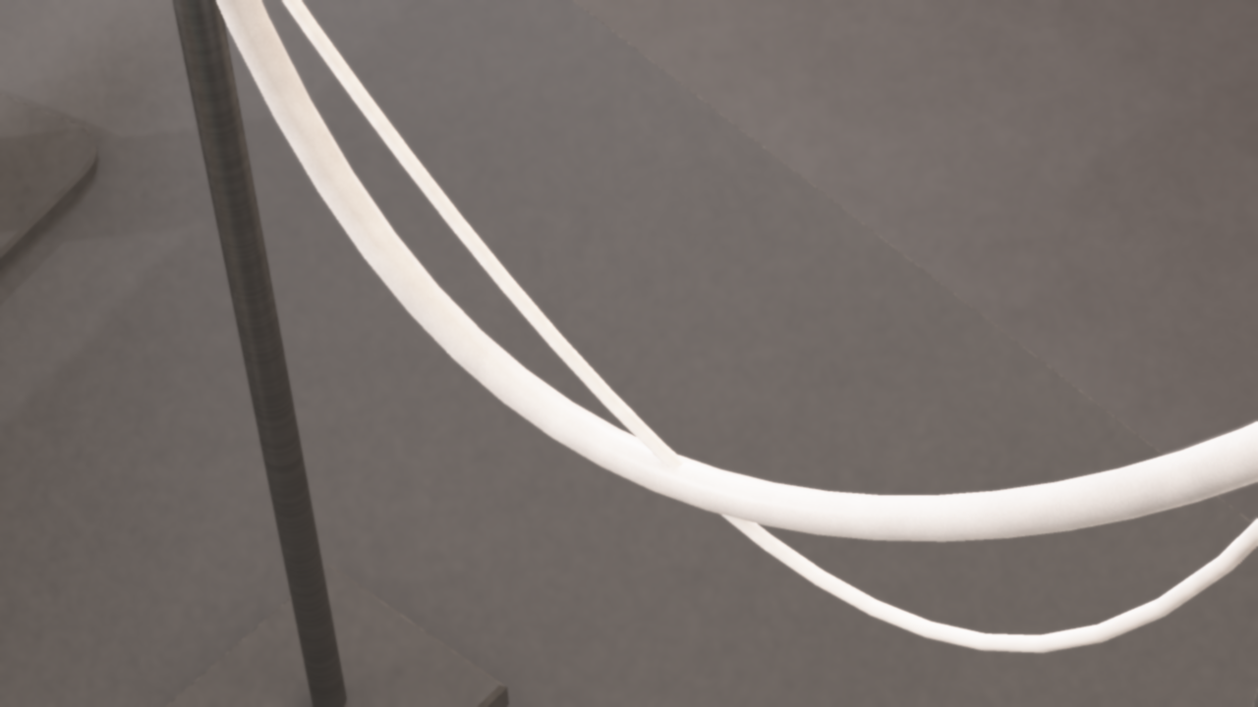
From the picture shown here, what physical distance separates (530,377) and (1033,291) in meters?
1.348

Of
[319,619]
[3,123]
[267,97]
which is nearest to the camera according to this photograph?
[267,97]

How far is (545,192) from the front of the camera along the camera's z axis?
1.153 meters

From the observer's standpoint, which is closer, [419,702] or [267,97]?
[267,97]

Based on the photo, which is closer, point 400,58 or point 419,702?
point 419,702

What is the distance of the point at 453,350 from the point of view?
714mm

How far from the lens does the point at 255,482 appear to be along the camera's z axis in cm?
104.1

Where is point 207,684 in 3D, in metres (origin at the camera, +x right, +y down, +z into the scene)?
(-0.157, 0.124, 0.954)

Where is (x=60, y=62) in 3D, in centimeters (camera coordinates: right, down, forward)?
(-27.2, -13.9, 122.2)

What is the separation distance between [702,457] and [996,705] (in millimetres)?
165

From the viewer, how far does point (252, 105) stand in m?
1.198

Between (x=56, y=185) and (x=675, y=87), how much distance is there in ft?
0.945

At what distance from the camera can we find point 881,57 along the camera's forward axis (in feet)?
7.238

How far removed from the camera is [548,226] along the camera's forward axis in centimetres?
113.8

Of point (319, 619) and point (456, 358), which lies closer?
point (456, 358)

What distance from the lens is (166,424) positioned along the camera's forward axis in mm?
1063

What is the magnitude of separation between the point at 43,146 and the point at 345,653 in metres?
0.333

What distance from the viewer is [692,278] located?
111.4 centimetres

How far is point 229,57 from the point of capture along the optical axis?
2.356ft

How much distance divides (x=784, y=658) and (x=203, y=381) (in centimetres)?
28.1

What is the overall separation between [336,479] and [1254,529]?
563 mm

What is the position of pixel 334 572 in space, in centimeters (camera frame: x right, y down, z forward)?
(-11.4, 8.5, 98.9)

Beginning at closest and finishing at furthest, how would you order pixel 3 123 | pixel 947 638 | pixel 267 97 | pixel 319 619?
pixel 947 638 → pixel 267 97 → pixel 319 619 → pixel 3 123
